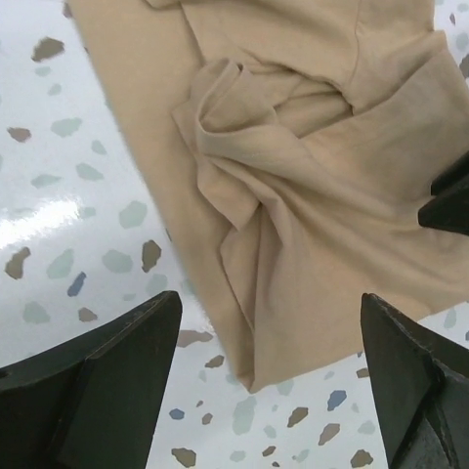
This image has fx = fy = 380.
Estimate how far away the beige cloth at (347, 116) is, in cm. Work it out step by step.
Physical size ≈ 23.6 cm
Edges: (156, 201), (456, 69)
Size in the image = √((456 - 156)² + (201 - 69)²) = 328 px
Distance from the camera = focal length · physical size / size in the image = 380 · 23.6 / 328 = 27.3 cm
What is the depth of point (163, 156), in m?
0.243
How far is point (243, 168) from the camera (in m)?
0.227
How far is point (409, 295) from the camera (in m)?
0.289
